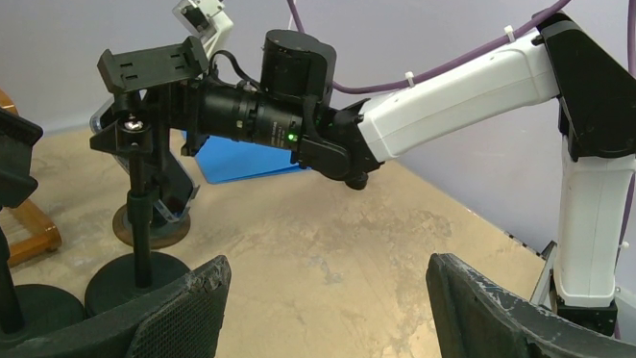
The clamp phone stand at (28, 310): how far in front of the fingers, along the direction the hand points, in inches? roughly 4.0in
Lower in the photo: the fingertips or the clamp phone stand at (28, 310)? the clamp phone stand at (28, 310)
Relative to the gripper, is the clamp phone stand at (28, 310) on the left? yes
